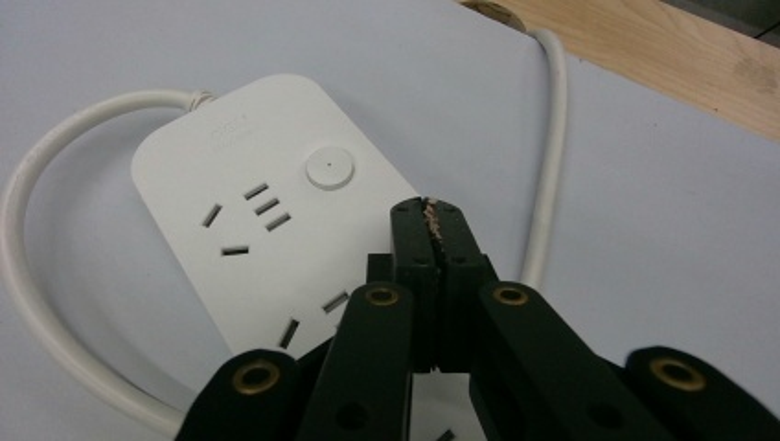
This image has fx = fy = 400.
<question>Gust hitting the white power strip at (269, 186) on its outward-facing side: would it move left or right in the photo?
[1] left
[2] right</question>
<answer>2</answer>
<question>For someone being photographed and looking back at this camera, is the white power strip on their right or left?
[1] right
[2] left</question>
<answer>1</answer>
